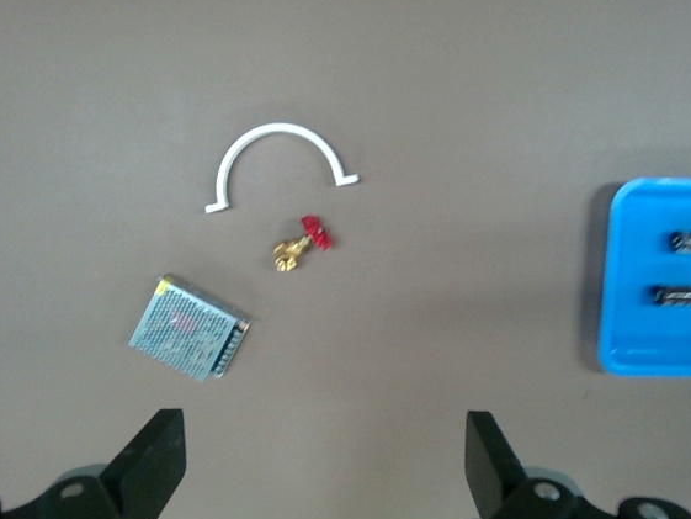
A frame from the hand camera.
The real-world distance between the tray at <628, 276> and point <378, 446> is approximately 42.4 cm.
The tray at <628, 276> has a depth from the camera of 64.6 cm.
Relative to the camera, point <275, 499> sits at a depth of 70.0 cm.
